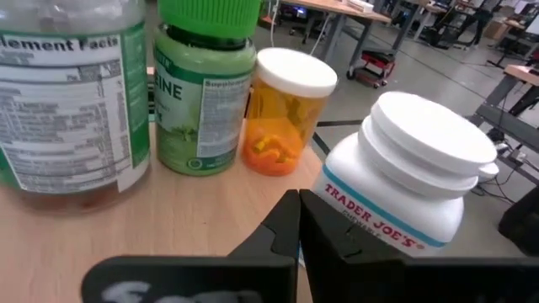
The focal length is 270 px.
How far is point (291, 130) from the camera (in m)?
0.150
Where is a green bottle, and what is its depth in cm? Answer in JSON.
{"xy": [206, 93], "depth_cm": 12.1}
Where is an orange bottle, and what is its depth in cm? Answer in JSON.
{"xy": [282, 126], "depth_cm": 14.8}
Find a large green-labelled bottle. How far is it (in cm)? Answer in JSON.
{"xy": [68, 101], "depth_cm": 8.6}
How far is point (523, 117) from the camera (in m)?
2.067
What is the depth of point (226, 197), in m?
0.147
